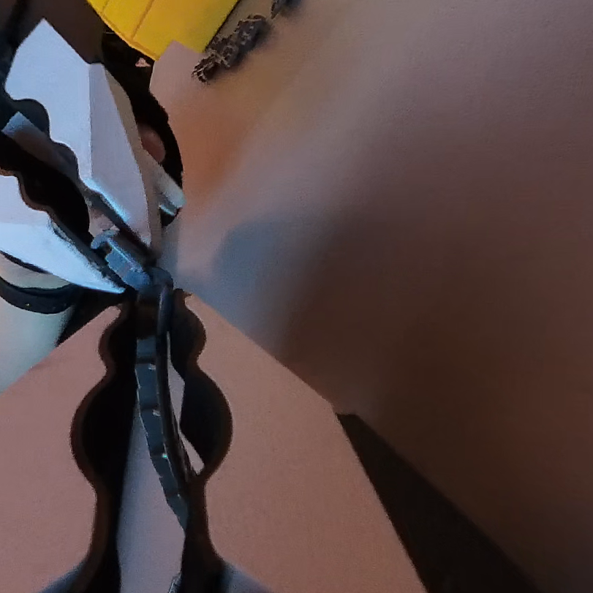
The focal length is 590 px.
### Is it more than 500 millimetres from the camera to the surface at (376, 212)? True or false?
False.

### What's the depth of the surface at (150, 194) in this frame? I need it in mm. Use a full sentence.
The image puts the surface at (150, 194) at a depth of 154 millimetres.

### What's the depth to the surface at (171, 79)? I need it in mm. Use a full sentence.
The scene depth at the surface at (171, 79) is 505 millimetres.

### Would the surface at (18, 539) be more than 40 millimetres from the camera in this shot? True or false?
True.

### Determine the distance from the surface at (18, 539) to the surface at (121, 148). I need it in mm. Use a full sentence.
The surface at (18, 539) and the surface at (121, 148) sit about 115 millimetres from each other.

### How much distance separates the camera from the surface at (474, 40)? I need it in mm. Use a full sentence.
The scene depth at the surface at (474, 40) is 187 millimetres.

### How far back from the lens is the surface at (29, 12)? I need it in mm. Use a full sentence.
The distance between the lens and the surface at (29, 12) is 195 millimetres.

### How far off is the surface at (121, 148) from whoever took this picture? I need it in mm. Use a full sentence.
Seen from the camera, the surface at (121, 148) lies at a depth of 156 millimetres.

